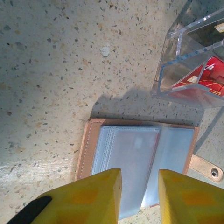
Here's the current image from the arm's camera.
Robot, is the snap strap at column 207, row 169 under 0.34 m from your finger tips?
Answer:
yes
